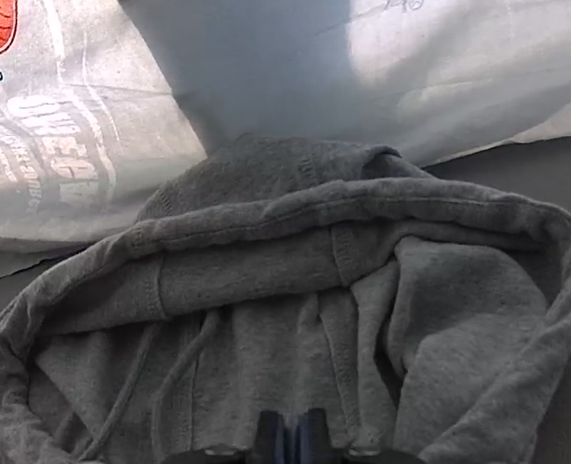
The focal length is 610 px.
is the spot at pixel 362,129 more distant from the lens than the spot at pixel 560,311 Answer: Yes
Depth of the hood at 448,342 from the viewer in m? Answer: 0.195
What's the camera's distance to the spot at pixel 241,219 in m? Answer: 0.254
